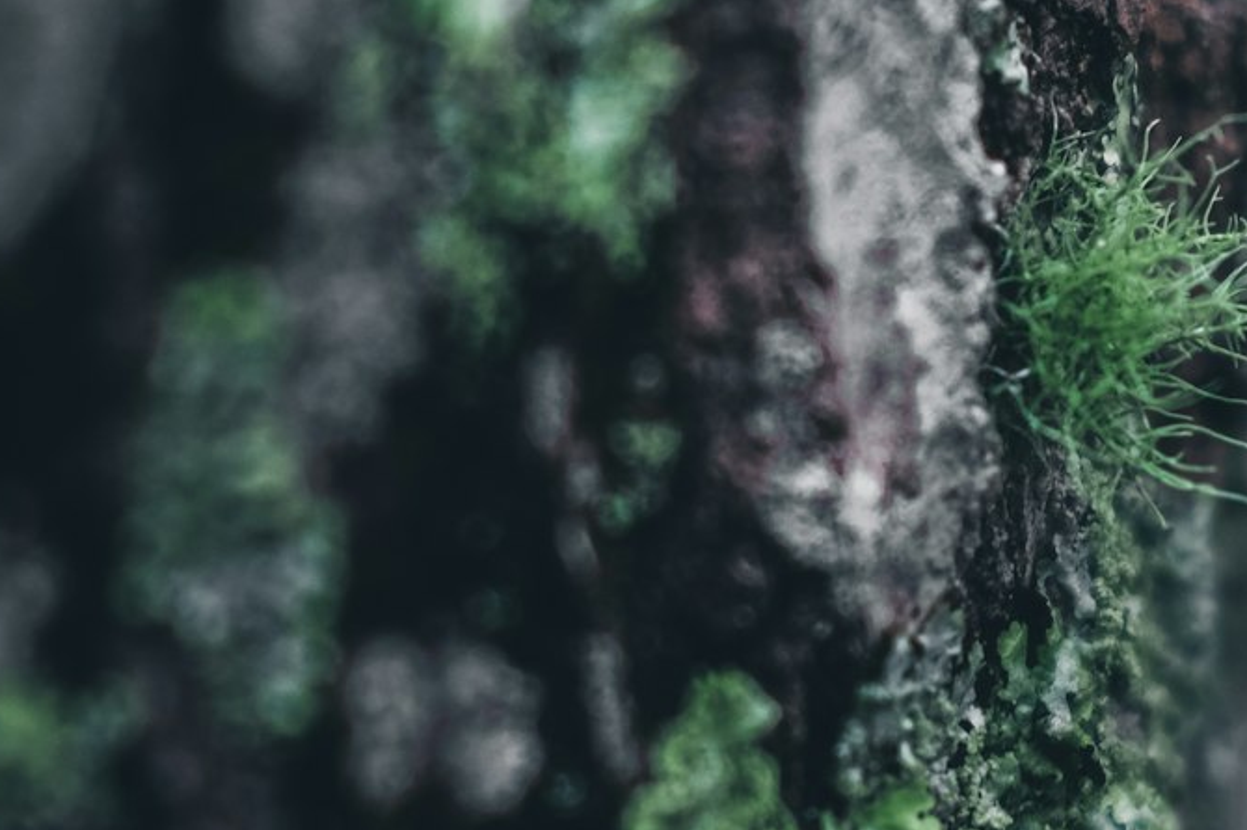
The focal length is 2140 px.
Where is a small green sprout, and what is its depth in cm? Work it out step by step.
Position in the image: (1132, 306)
Edges: (1126, 88), (1128, 475)
Size in pixels = √((1128 − 1126)² + (475 − 88)²) = 387 px
Physical size ≈ 3.4 cm
Distance = focal length × physical size / size in pixels = 2140 × 3.4 / 387 = 18.8 cm
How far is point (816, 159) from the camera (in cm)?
16.4
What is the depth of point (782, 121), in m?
0.162
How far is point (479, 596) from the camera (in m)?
0.153
